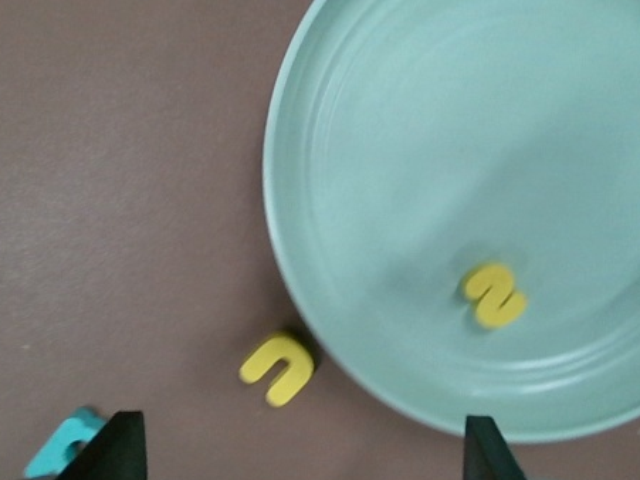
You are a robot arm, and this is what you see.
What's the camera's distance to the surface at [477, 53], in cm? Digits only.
20.1

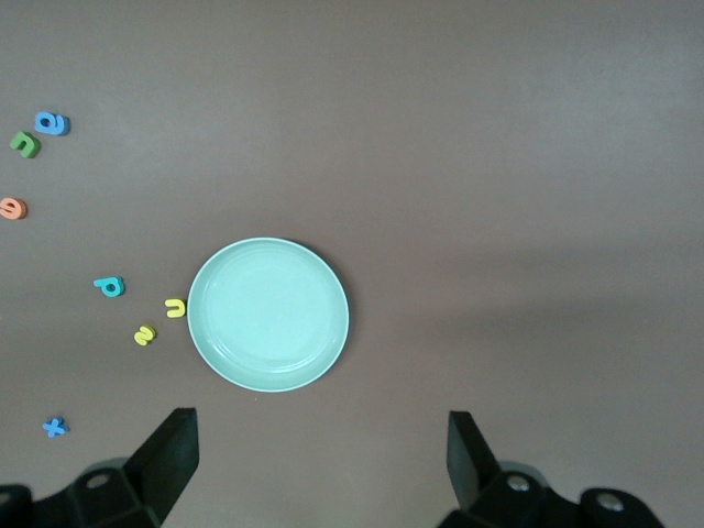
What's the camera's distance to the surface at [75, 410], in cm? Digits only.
57.8

